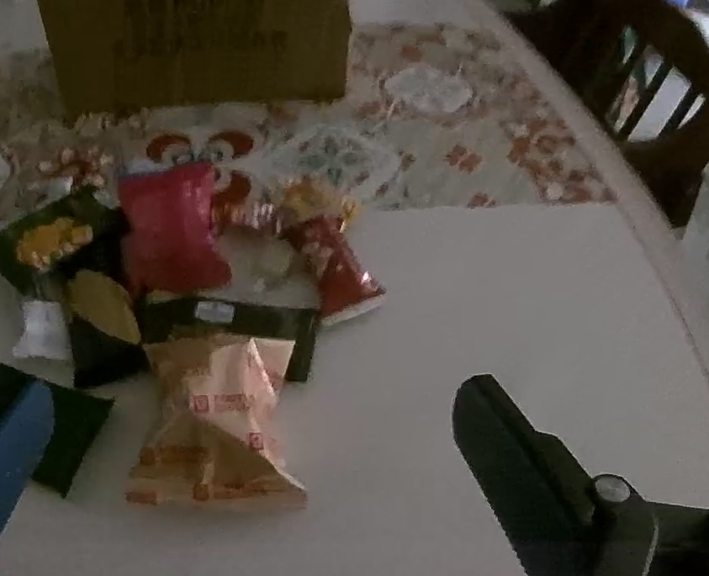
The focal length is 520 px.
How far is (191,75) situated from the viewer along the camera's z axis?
0.349 metres

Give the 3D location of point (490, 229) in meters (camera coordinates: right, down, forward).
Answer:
(0.082, -0.033, 0.302)

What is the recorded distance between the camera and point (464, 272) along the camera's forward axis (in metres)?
0.279

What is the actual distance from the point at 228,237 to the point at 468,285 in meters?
0.133

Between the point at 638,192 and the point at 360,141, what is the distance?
0.208 m

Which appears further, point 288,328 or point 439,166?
point 439,166

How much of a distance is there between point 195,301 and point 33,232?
4.09 inches

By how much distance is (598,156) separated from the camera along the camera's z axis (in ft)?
1.174

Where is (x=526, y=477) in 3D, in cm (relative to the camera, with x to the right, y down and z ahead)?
(3.2, 3.4, 8.6)

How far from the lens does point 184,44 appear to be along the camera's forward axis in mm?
327

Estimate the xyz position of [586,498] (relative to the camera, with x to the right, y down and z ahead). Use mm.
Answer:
(40, 35, 76)

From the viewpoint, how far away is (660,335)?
10.24 inches

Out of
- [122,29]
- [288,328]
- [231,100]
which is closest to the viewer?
[288,328]

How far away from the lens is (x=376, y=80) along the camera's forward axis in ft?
1.336

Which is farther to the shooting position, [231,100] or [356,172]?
[231,100]

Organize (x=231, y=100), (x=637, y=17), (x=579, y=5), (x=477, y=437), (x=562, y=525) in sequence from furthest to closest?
(x=579, y=5) > (x=637, y=17) > (x=231, y=100) > (x=477, y=437) > (x=562, y=525)

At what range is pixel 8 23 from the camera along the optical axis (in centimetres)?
51.1

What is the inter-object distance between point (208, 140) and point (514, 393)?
258mm

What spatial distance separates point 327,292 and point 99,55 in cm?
25.3

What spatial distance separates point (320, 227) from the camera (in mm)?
263

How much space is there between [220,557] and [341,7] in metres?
0.334

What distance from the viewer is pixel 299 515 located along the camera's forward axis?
7.61 inches

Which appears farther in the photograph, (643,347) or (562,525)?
(643,347)
